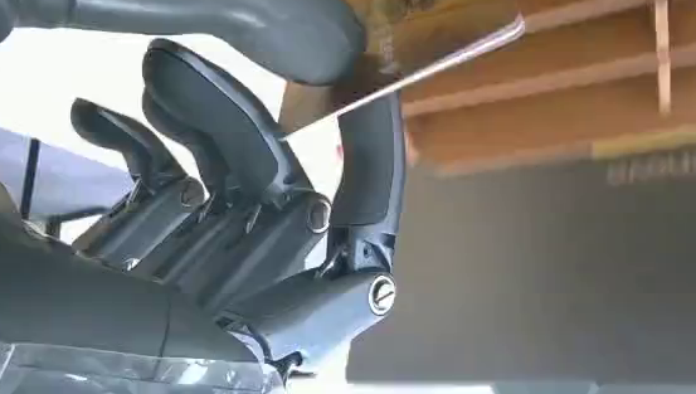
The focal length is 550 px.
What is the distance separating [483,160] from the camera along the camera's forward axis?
22.8 centimetres

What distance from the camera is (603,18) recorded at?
0.195 meters

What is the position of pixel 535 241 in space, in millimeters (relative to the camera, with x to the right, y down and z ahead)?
(103, 24, 300)

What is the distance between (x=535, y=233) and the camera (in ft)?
0.992

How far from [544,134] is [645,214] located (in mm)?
102

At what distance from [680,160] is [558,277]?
9.1cm

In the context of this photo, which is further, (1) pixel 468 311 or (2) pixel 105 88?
(2) pixel 105 88

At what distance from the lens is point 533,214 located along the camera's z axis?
30.9 cm

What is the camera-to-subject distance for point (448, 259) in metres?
0.317

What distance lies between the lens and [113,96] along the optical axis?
0.464 metres

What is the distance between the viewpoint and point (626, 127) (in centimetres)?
20.7

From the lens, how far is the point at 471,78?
211 mm

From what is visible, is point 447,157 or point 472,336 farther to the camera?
point 472,336

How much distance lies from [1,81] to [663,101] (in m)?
0.449

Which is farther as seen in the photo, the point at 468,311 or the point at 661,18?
the point at 468,311

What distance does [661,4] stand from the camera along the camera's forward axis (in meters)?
0.170

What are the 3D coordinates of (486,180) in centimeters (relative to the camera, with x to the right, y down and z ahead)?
(8.4, -1.0, 33.3)

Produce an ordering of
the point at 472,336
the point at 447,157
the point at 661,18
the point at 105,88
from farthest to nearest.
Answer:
1. the point at 105,88
2. the point at 472,336
3. the point at 447,157
4. the point at 661,18

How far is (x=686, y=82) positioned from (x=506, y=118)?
0.066 meters

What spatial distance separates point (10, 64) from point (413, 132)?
32.3 centimetres

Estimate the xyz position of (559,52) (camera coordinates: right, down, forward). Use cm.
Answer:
(7.8, -5.3, 19.8)

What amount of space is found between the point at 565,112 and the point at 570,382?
0.128 m

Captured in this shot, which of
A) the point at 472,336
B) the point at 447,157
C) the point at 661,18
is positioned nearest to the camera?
the point at 661,18
